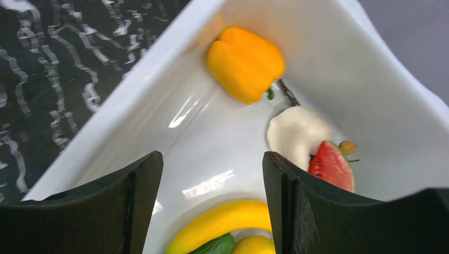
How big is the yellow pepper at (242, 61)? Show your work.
Actual size ≈ 7.6 cm
Edges: (217, 38), (269, 85)
Size in the image = sqrt((269 - 217)^2 + (85 - 38)^2) = 70 px
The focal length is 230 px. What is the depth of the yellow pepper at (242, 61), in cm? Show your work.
Depth = focal length * actual size / size in the image = 230 * 7.6 / 70 = 25.0 cm
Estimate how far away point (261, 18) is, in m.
0.24
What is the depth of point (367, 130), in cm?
28.8
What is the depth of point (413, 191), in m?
0.26
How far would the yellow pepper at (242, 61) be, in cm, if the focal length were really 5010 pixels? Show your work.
Depth = focal length * actual size / size in the image = 5010 * 7.6 / 70 = 543.9 cm
